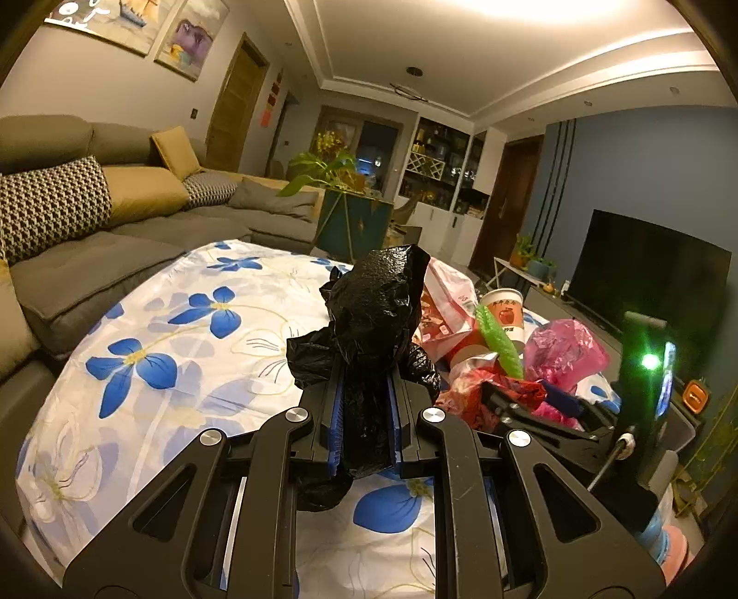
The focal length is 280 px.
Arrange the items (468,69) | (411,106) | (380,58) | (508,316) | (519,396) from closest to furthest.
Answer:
(519,396) → (508,316) → (468,69) → (380,58) → (411,106)

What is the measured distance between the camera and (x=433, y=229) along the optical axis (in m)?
4.77

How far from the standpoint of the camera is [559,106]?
200.1cm

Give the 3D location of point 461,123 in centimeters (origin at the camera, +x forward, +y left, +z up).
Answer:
(409.1, -167.6, 302.6)

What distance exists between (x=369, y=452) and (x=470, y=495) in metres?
0.05

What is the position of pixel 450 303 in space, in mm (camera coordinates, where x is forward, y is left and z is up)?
(317, -97, -10)

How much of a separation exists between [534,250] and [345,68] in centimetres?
369.0

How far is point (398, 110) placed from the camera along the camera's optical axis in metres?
4.13

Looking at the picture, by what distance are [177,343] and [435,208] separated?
16.107ft

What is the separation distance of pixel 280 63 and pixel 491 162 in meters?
3.50

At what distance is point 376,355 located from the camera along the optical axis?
96mm

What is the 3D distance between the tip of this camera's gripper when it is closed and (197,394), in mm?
126

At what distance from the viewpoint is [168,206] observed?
115.8 centimetres

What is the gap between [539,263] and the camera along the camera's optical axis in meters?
2.33

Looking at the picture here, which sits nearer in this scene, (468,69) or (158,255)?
(158,255)

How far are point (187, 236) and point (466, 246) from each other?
4.12 metres

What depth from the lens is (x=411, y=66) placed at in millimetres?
2749

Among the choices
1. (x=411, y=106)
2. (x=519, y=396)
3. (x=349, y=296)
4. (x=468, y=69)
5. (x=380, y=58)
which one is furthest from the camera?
(x=411, y=106)

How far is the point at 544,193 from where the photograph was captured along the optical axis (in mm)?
2650

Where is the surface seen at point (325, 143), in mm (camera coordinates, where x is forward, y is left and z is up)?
(3190, 524, 1940)

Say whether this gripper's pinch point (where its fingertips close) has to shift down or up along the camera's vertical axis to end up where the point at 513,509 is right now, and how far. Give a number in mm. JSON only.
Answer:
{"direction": "down", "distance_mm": 17}

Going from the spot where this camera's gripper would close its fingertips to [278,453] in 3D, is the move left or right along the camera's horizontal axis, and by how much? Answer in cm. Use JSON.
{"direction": "left", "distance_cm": 2.1}

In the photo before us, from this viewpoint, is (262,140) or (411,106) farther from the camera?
(411,106)

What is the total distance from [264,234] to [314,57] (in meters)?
3.20

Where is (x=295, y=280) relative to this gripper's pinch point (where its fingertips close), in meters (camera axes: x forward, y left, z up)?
(0.252, 0.099, 0.055)

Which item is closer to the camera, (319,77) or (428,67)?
(428,67)

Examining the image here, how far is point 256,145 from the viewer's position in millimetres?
3172
